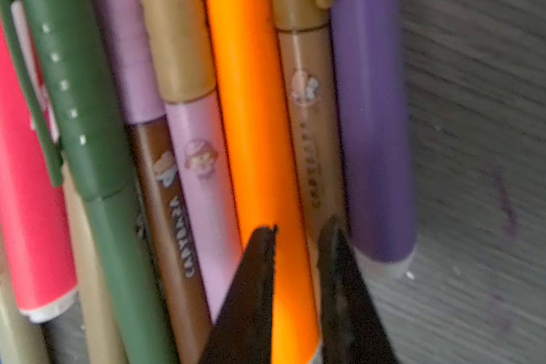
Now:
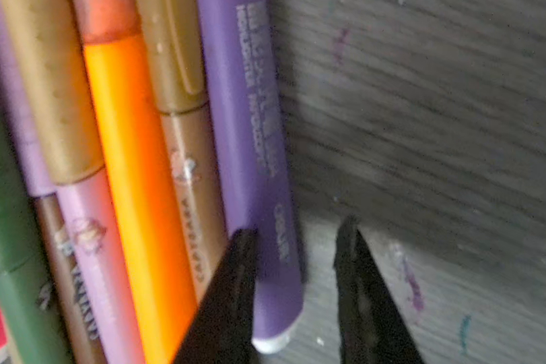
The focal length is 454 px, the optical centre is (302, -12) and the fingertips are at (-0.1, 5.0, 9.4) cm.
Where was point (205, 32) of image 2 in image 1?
out of view
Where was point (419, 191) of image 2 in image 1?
[523, 119]
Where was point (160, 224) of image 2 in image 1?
[274, 148]
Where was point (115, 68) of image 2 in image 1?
out of view
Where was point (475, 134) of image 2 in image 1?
out of view
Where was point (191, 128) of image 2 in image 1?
[313, 47]
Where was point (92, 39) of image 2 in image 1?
out of view
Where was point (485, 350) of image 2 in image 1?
out of view
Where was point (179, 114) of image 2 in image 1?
[300, 33]
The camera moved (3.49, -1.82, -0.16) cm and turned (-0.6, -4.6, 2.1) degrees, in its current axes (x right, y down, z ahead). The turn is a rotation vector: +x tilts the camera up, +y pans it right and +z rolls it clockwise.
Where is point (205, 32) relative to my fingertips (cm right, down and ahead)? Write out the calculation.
Match in image 1: out of view, so can't triangulate
Depth by eye ~ 9.7 cm
Right of the camera = (x - centre x) * depth / focal length = (205 - 302) * 9.7 / 454 = -2.1 cm
Down from the camera = (y - centre y) * depth / focal length = (32 - (-12)) * 9.7 / 454 = 0.9 cm
Offset = (right, down, depth) - fingertips = (-2.1, 0.9, 9.7) - (-0.1, 5.0, 9.4) = (-2.0, -4.1, 0.3) cm
Between the fingers? no
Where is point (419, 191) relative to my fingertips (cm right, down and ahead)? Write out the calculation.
Match in image 1: (523, 119)
Lens distortion: small
Corrected for the turn = (523, 119) rotated by (0.6, 4.6, -2.1) degrees = (574, 110)
Parallax in x = 574 - 419 = 155 px
Pixels from centre = 574 - 302 = 272 px
Depth = (focal length * move right - pixels from centre * move ahead) / parallax = (454 * 3.49 - 272 * (-0.16)) / 155 = (1584.46 - (-43.52)) / 155 = 1627.98 / 155 = 10.5 cm
Right of the camera ~ 2.7 cm
Down from the camera ~ 4.4 cm
Offset = (right, down, depth) - fingertips = (2.7, 4.4, 10.5) - (-0.1, 5.0, 9.4) = (2.8, -0.6, 1.1) cm
Between the fingers? maybe
